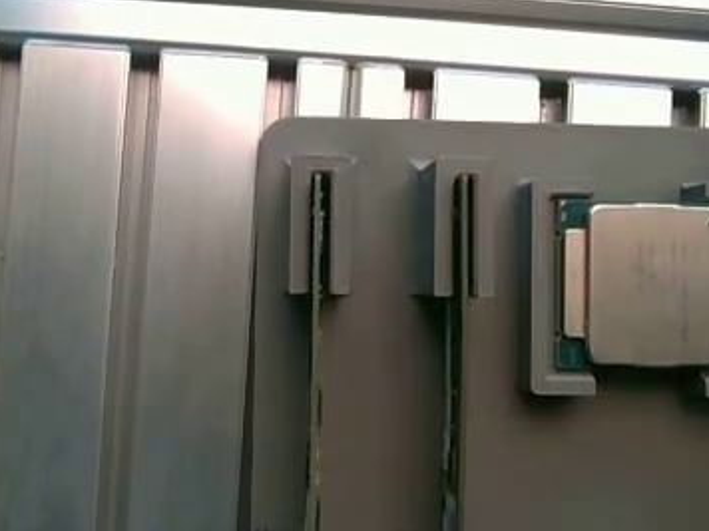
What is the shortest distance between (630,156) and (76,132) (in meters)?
0.16

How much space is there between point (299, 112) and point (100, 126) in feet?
0.19

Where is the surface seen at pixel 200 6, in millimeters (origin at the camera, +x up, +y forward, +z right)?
(76, 226, -45)

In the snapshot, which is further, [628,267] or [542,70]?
[542,70]

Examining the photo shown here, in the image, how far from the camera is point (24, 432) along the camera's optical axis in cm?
21.7

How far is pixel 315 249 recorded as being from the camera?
19.3 cm

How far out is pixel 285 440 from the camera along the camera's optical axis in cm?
21.7

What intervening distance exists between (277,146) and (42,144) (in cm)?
6.8

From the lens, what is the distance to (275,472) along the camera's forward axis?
217mm

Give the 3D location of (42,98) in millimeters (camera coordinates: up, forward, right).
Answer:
(49, 221, -90)

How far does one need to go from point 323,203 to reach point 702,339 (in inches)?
4.18

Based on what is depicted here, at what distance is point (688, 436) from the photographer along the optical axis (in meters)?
0.23

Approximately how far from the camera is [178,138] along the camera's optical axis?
0.22 metres

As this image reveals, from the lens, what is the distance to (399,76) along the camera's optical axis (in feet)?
0.76

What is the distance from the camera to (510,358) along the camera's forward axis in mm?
220

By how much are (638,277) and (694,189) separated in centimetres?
3.3

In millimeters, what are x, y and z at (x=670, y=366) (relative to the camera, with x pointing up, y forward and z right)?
(-27, 213, 83)

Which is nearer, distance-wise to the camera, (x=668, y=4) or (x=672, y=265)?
(x=672, y=265)

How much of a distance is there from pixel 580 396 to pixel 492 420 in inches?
1.01

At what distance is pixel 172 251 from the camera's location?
8.76 inches
